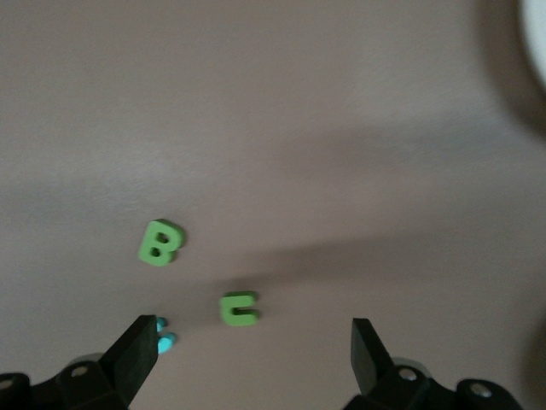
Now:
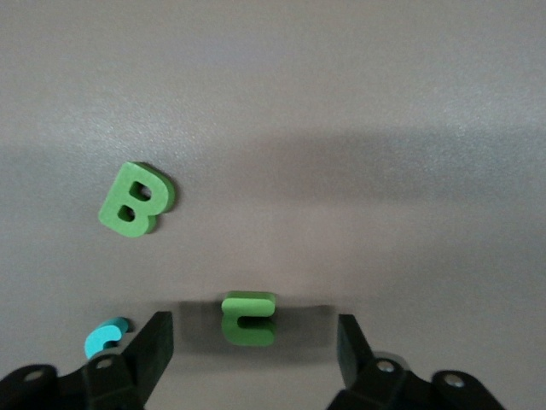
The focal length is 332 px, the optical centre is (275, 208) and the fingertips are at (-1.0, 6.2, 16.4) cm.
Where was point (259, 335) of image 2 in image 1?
[245, 318]
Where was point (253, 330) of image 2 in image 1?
[242, 315]
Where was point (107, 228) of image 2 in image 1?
[144, 262]
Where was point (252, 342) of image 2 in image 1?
[241, 323]
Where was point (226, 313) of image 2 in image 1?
[222, 306]
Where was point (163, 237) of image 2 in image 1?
[179, 264]
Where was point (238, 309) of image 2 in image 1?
[229, 303]
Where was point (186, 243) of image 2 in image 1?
[195, 266]
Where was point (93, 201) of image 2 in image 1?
[132, 246]
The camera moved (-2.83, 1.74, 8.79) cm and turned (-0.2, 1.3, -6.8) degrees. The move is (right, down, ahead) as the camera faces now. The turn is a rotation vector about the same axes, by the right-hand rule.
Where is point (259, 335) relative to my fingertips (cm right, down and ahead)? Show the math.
Same point in image 1: (245, 318)
Lens distortion: small
With the camera's turn undone = (245, 318) rotated by (0.2, -1.3, 6.8) degrees = (225, 312)
Shift in x = 225 − 259 = -34 px
Pixels from centre = 225 − 275 = -50 px
Depth = (focal length × move right − pixels from centre × move ahead) / shift = (332 × (-2.83) − (-50) × 8.79) / (-34) = (-939.56 − (-439.5)) / (-34) = -500.06 / (-34) = 14.7 cm
Right of the camera = (x − centre x) × depth / focal length = (259 − 275) × 14.7 / 332 = -0.7 cm
Down from the camera = (y − centre y) × depth / focal length = (335 − 208) × 14.7 / 332 = 5.6 cm
Offset = (right, down, depth) − fingertips = (-0.7, 5.6, 14.7) − (-1.0, 6.2, 16.4) = (0.3, -0.6, -1.7) cm
Between the fingers? yes
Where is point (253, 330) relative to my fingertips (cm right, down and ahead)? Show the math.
Same point in image 1: (242, 315)
Lens distortion: small
With the camera's turn undone = (242, 315) rotated by (0.2, -1.3, 6.8) degrees = (222, 309)
Shift in x = 222 − 253 = -31 px
Pixels from centre = 222 − 275 = -53 px
Depth = (focal length × move right − pixels from centre × move ahead) / shift = (332 × (-2.83) − (-53) × 8.79) / (-31) = (-939.56 − (-465.87)) / (-31) = -473.69 / (-31) = 15.3 cm
Right of the camera = (x − centre x) × depth / focal length = (253 − 275) × 15.3 / 332 = -1.0 cm
Down from the camera = (y − centre y) × depth / focal length = (330 − 208) × 15.3 / 332 = 5.6 cm
Offset = (right, down, depth) − fingertips = (-1.0, 5.6, 15.3) − (-1.0, 6.2, 16.4) = (0.0, -0.6, -1.1) cm
Between the fingers? yes
